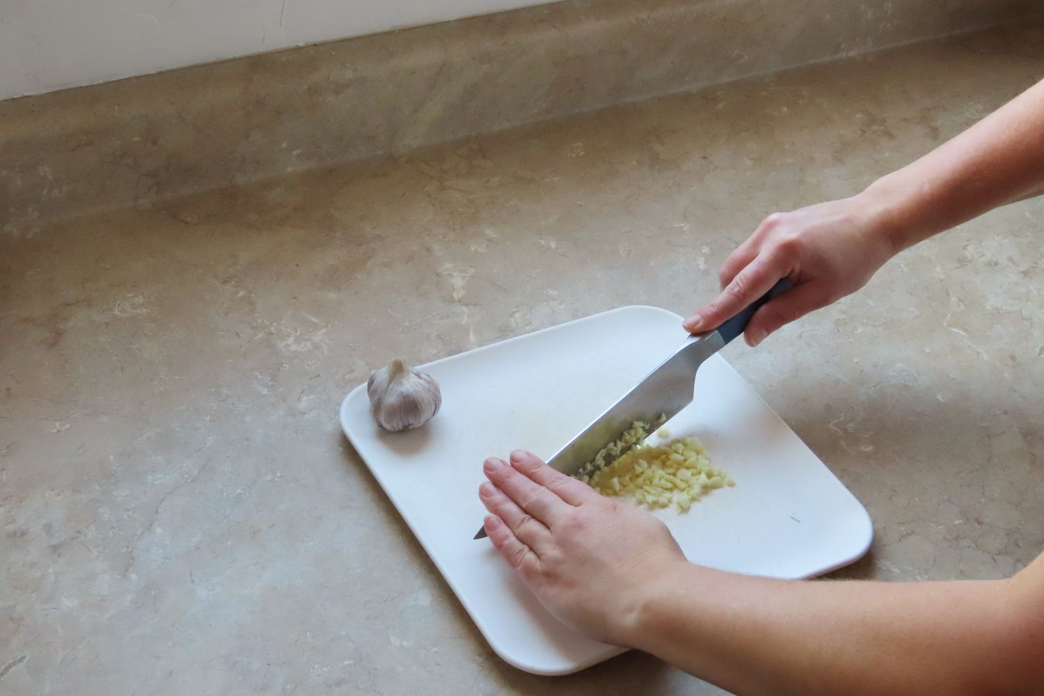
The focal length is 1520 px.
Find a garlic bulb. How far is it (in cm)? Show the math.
Position in the image: (402, 397)
Edge pixels: (367, 387), (440, 405)
Apparent size = √((440 − 367)² + (405 − 387)²) = 75 px
Actual size ≈ 5.3 cm
Depth = focal length × actual size ÷ apparent size = 1520 × 5.3 ÷ 75 = 107.4 cm
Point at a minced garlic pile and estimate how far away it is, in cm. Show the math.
Position in the image: (655, 470)
Edge pixels: (582, 468), (734, 481)
Apparent size = √((734 − 582)² + (481 − 468)²) = 153 px
Actual size ≈ 10.6 cm
Depth = focal length × actual size ÷ apparent size = 1520 × 10.6 ÷ 153 = 105.3 cm
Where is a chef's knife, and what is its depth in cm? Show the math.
Position in the image: (653, 393)
Edge pixels: (475, 537), (788, 281)
Apparent size = √((788 − 475)² + (537 − 281)²) = 404 px
Actual size ≈ 28.3 cm
Depth = focal length × actual size ÷ apparent size = 1520 × 28.3 ÷ 404 = 106.5 cm
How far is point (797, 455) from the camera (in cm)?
106.4
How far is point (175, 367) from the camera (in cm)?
109.7
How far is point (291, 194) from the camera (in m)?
1.24
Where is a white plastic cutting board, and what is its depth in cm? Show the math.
Position in the image: (549, 415)
Edge pixels: (353, 445), (862, 507)
Apparent size = √((862 − 353)² + (507 − 445)²) = 513 px
Actual size ≈ 35.7 cm
Depth = focal length × actual size ÷ apparent size = 1520 × 35.7 ÷ 513 = 105.8 cm
